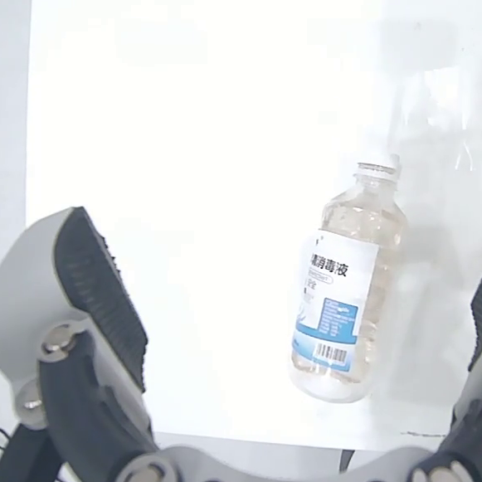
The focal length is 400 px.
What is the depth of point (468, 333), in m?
0.32
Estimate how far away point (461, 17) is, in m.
0.32
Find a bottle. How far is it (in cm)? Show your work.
Pixel: (363, 225)
Opposite edges: (308, 266), (390, 284)
Size in pixels = √((390 - 308)² + (284 - 266)²) = 84 px
Real size ≈ 5.8 cm
Depth = focal length · real size / size in pixels = 400 · 5.8 / 84 = 27.6 cm
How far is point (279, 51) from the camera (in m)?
0.34
